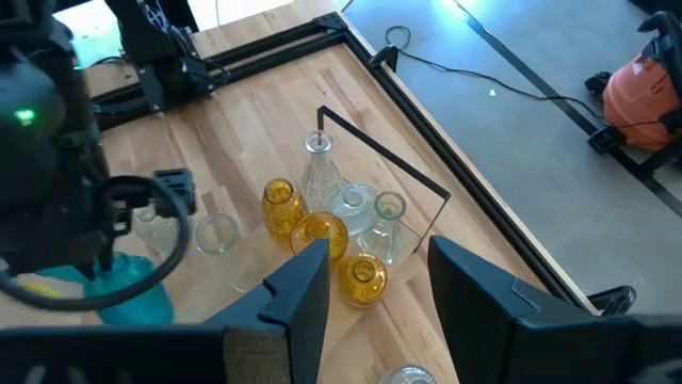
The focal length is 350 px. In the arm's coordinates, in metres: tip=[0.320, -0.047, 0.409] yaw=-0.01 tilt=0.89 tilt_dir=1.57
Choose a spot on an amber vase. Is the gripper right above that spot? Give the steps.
Amber vase: at (282, 204)
Where the gripper would land: (359, 360)
Error right in the image ≈ -0.095 m
Error up in the image ≈ 0.161 m
Image right, in the arm's axes = (cos(yaw), sin(yaw)) = (cos(-0.01), sin(-0.01)) = (1.000, -0.010)
Image up, in the arm's axes = (-sin(yaw), cos(yaw)) = (0.010, 1.000)
Move = error right * image right + error up * image up = -0.095 * (1.000, -0.010) + 0.161 * (0.010, 1.000) = (-0.093, 0.162) m
New position = tip + move = (0.320, -0.047) + (-0.093, 0.162) = (0.227, 0.115) m
Distance to move = sqrt((-0.093)^2 + 0.162^2) = 0.187 m
Lined up (within 0.02 m)? 0.187 >= 0.02, so no
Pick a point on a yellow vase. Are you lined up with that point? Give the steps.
Yellow vase: at (363, 272)
Where the gripper would land: (359, 360)
Error right in the image ≈ 0.003 m
Error up in the image ≈ 0.080 m
Image right, in the arm's axes = (cos(yaw), sin(yaw)) = (cos(-0.01), sin(-0.01)) = (1.000, -0.010)
Image up, in the arm's axes = (-sin(yaw), cos(yaw)) = (0.010, 1.000)
Move = error right * image right + error up * image up = 0.003 * (1.000, -0.010) + 0.080 * (0.010, 1.000) = (0.004, 0.080) m
New position = tip + move = (0.320, -0.047) + (0.004, 0.080) = (0.324, 0.033) m
Distance to move = sqrt(0.004^2 + 0.080^2) = 0.080 m
Lined up (within 0.02 m)? 0.080 >= 0.02, so no
